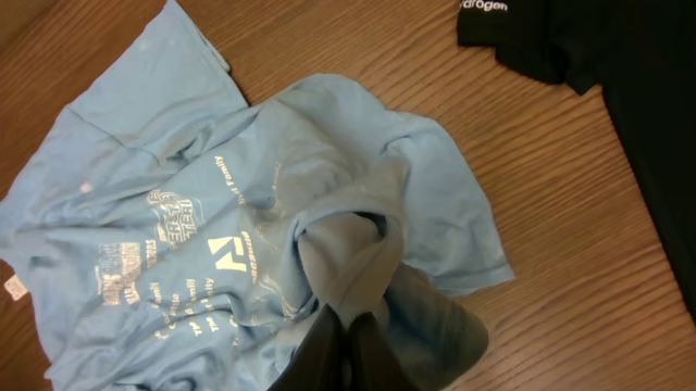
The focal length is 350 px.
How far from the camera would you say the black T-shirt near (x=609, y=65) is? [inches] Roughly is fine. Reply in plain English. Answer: From the viewpoint of this photo, the black T-shirt near (x=609, y=65) is 12 in away.
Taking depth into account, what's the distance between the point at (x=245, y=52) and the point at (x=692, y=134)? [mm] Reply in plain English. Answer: From the point at (x=245, y=52) to the point at (x=692, y=134) it is 420 mm.
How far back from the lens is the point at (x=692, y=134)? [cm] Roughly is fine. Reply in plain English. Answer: The point at (x=692, y=134) lies at roughly 30 cm from the camera.
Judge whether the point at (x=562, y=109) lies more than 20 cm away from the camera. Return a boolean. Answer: true
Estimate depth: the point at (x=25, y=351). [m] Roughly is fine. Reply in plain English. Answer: The distance from the camera to the point at (x=25, y=351) is 0.42 m.
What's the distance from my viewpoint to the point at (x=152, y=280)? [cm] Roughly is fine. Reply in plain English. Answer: From where the picture was taken, the point at (x=152, y=280) is about 38 cm away.
